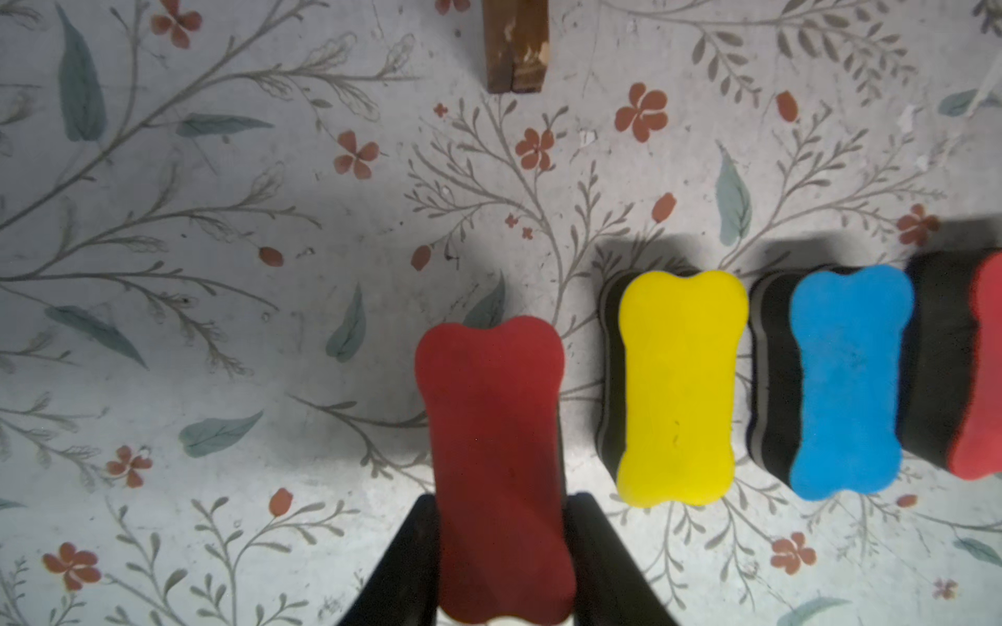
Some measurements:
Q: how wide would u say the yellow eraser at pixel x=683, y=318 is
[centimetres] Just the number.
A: 3.3
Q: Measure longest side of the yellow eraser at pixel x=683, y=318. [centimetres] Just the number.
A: 6.6
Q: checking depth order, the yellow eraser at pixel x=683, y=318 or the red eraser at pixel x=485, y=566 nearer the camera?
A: red eraser
